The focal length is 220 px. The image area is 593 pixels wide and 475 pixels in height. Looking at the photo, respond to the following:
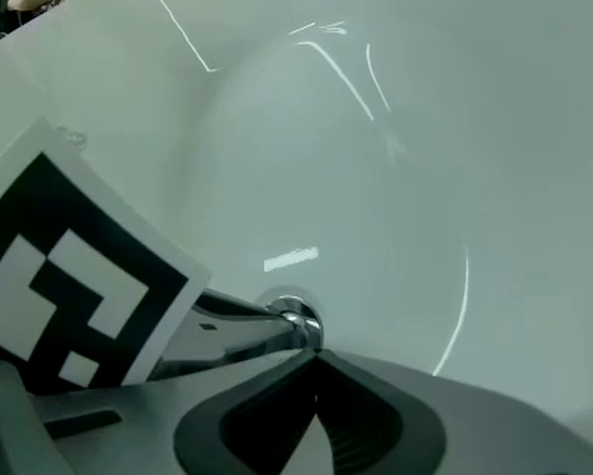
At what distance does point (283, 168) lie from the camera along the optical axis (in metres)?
0.258

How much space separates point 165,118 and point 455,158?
51.0cm

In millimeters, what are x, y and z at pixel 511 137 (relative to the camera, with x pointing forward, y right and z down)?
(116, 158, -77)

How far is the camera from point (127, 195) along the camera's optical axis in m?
0.301

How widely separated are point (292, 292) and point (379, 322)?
3.15 inches

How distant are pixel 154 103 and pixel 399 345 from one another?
57.6 centimetres

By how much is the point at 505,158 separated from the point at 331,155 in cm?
15.9

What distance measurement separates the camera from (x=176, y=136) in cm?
41.0

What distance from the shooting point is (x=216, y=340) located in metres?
0.108

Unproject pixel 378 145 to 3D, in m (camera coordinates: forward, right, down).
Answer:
(0.196, 0.077, -0.089)

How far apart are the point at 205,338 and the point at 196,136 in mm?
428

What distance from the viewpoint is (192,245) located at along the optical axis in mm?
301

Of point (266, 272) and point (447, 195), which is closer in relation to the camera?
point (447, 195)

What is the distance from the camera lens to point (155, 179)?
347 millimetres

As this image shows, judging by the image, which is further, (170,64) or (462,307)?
(170,64)

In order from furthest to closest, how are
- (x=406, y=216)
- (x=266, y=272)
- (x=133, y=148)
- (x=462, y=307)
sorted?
(x=133, y=148), (x=266, y=272), (x=406, y=216), (x=462, y=307)

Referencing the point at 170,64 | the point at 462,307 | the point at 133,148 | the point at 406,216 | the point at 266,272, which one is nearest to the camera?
the point at 462,307

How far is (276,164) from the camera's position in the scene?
26.8cm

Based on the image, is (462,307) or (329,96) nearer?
(462,307)

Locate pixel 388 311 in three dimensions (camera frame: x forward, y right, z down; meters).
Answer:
(0.152, 0.068, 0.056)

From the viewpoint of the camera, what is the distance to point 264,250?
0.233 meters

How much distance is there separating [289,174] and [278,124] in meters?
0.102

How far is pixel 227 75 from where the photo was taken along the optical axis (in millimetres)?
472
